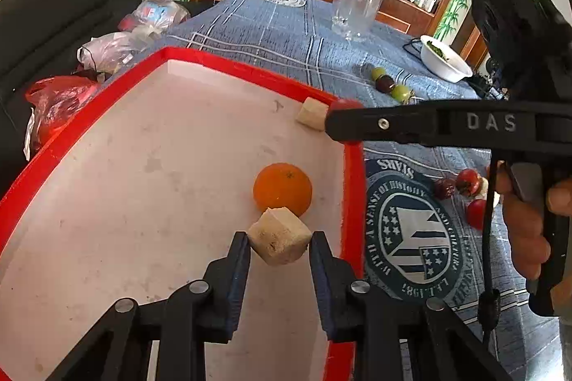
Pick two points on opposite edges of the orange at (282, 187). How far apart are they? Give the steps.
Real size ≈ 3.4 cm
Opposite edges: (254, 184), (312, 192)
Apparent size = sqrt((312 - 254)^2 + (192 - 184)^2) = 59 px
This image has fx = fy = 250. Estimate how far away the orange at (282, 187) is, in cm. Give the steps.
Distance = focal length * real size / apparent size = 250 * 3.4 / 59 = 14.4 cm
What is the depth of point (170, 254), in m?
0.125
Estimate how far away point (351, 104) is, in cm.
15.5
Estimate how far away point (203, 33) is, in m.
0.278
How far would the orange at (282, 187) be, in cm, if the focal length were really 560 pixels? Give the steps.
Distance = focal length * real size / apparent size = 560 * 3.4 / 59 = 32.3 cm
